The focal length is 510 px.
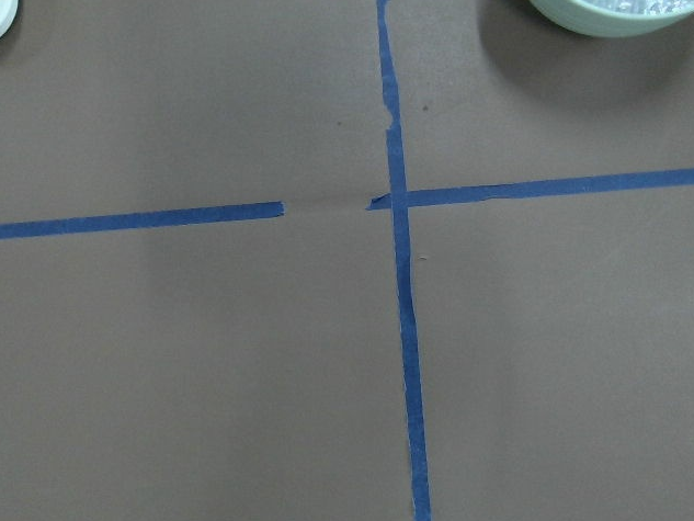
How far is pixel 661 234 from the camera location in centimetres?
30.4

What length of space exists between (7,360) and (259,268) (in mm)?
167

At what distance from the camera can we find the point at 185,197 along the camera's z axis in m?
0.320

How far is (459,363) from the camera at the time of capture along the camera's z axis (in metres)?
0.302

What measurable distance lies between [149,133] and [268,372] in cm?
17.0

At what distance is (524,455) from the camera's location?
0.294m

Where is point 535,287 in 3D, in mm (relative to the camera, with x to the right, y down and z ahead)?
(113, 16, 304)

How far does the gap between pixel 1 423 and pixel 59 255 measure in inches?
4.28

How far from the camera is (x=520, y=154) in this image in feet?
1.027

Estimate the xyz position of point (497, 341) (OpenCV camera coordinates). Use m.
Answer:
(0.089, 0.048, 0.302)

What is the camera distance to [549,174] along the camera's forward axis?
0.311m

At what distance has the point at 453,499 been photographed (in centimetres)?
29.3

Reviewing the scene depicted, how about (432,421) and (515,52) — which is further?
(515,52)

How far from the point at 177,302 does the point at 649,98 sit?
31.9 cm

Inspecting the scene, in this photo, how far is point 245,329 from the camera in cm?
31.0

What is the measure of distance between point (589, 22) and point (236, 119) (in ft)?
0.697

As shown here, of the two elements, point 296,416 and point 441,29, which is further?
point 441,29

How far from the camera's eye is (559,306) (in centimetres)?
30.2

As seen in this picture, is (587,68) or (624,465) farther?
(587,68)

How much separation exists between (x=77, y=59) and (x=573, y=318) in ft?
1.168

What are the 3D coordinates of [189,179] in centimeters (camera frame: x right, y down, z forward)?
(-10.0, -5.1, 32.1)
